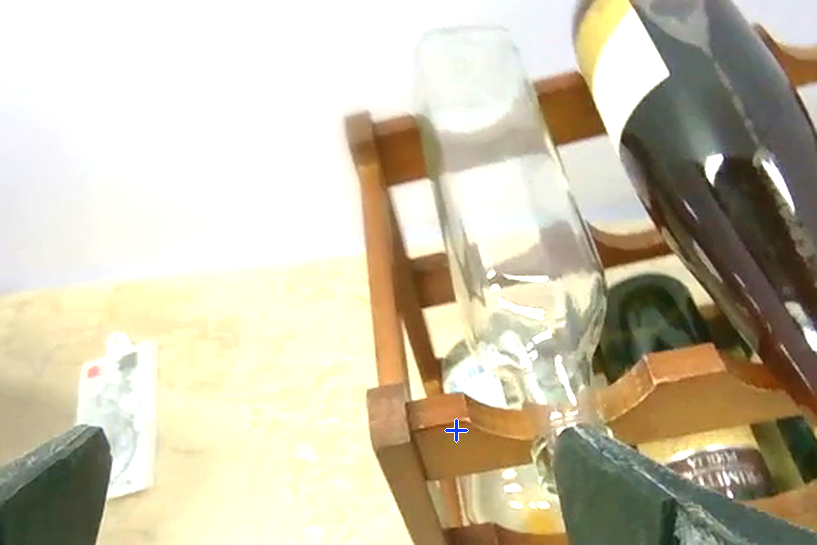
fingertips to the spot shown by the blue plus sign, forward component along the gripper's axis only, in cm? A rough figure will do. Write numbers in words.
Eight centimetres
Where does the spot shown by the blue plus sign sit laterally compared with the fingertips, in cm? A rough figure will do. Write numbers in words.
Five centimetres to the right
